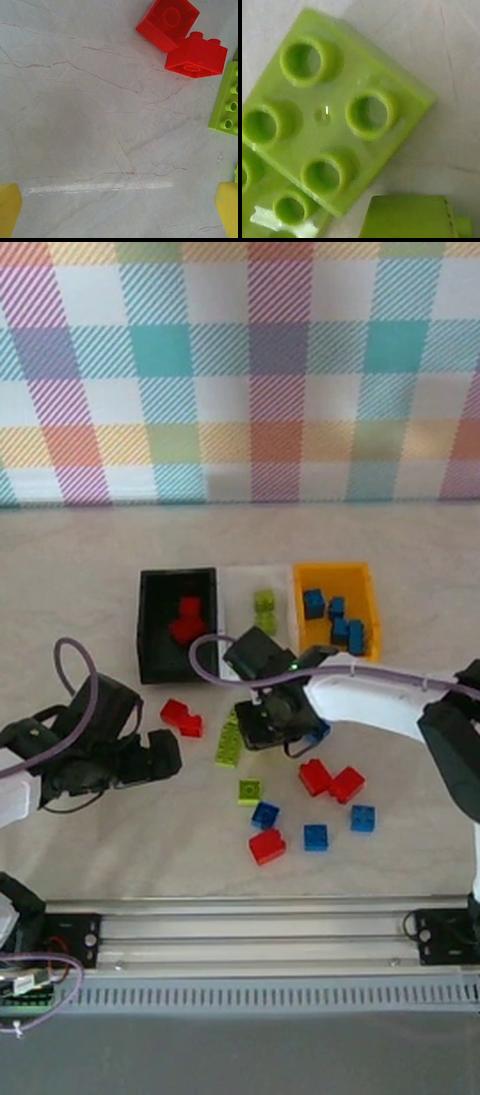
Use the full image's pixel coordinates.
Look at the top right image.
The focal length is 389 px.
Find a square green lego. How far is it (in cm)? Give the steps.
Pixel: (340, 123)
Opposite edges: (269, 63), (388, 157)
Span in pixels = √((388 - 269)² + (157 - 63)²) = 152 px
Actual span ≈ 3.1 cm
Distance = focal length · actual span / span in pixels = 389 · 3.1 / 152 = 7.9 cm
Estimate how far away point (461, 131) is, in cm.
9.4
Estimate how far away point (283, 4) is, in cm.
9.5
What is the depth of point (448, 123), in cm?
9.4
